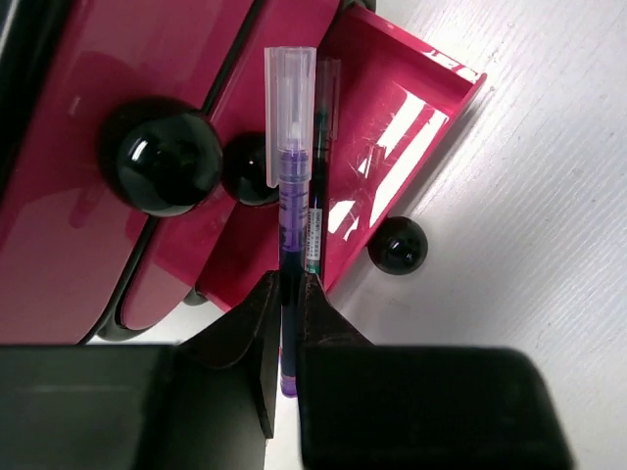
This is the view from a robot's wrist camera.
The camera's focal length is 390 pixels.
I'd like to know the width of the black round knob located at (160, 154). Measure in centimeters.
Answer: 2.8
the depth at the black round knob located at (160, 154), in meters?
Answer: 0.091
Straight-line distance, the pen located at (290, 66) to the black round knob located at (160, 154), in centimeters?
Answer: 4.8
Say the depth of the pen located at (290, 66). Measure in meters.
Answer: 0.113
